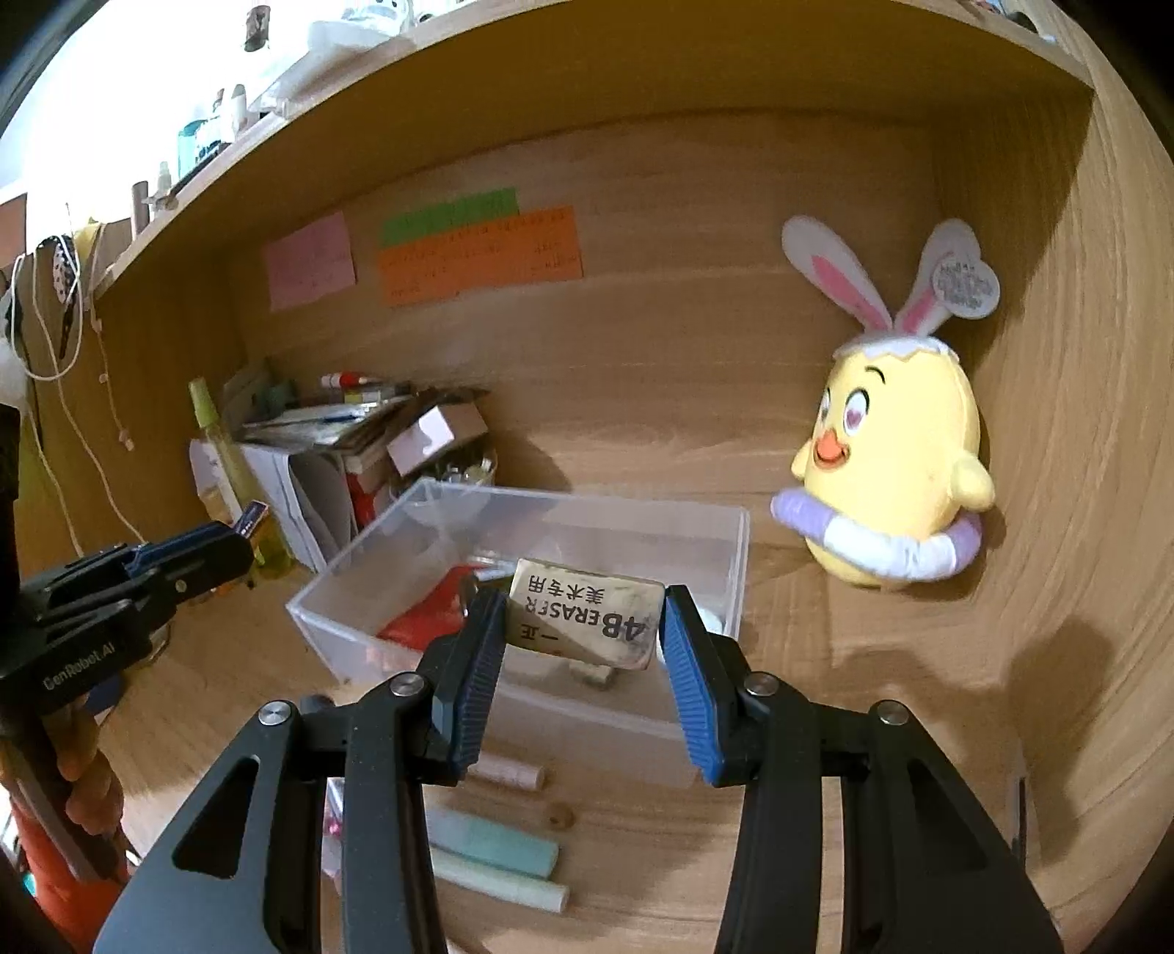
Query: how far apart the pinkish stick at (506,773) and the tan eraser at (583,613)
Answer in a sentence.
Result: The distance of the pinkish stick at (506,773) from the tan eraser at (583,613) is about 15 cm.
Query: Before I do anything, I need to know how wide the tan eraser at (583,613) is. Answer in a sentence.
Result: From the image, the width of the tan eraser at (583,613) is estimated at 2 cm.
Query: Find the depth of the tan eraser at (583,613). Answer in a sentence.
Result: From the lens, the tan eraser at (583,613) is about 11 cm away.
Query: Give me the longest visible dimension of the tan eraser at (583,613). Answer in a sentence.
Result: The span of the tan eraser at (583,613) along its longest direction is 4 cm.
